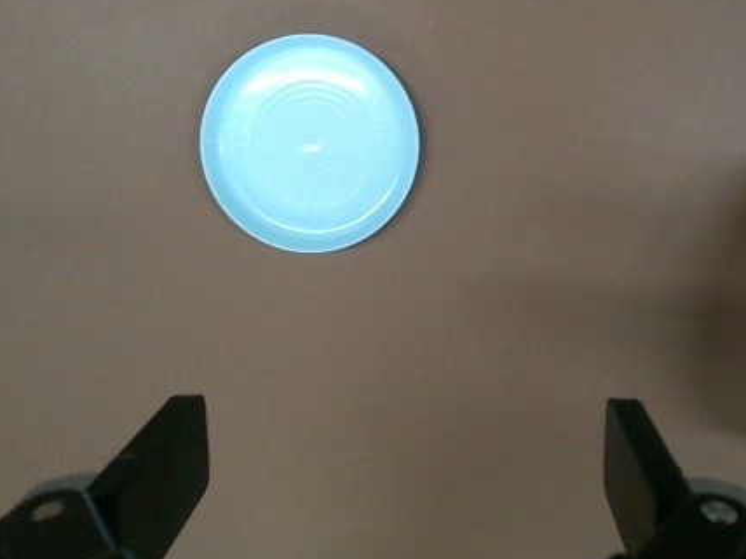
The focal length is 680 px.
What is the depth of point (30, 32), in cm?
58.3
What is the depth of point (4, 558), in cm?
9.6
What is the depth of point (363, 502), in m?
0.619
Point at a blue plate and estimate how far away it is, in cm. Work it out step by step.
Location: (312, 141)
Edge pixels: (201, 143), (419, 143)
Size in pixels = 419 - 201 = 218 px
Actual size ≈ 18.6 cm
Distance = focal length * actual size / size in pixels = 680 * 18.6 / 218 = 58.0 cm
